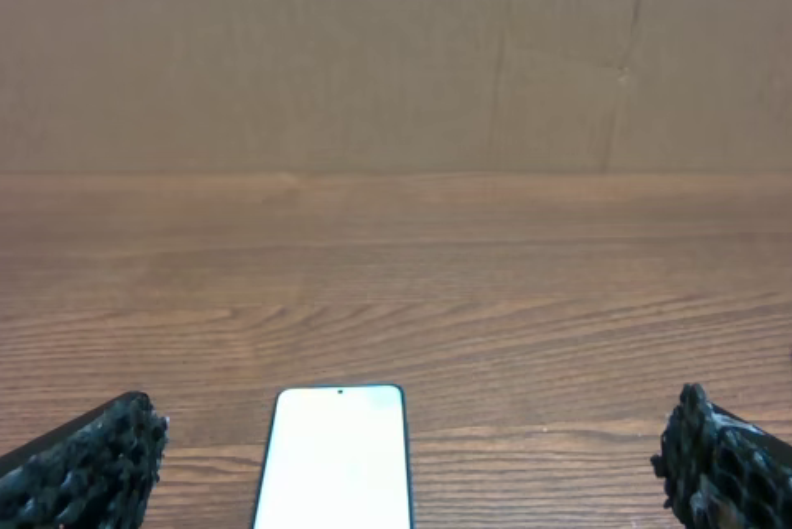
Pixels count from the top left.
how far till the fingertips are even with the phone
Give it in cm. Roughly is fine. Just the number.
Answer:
11
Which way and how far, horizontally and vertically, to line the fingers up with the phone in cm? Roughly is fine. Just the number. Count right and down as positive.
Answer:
(-4, +16)
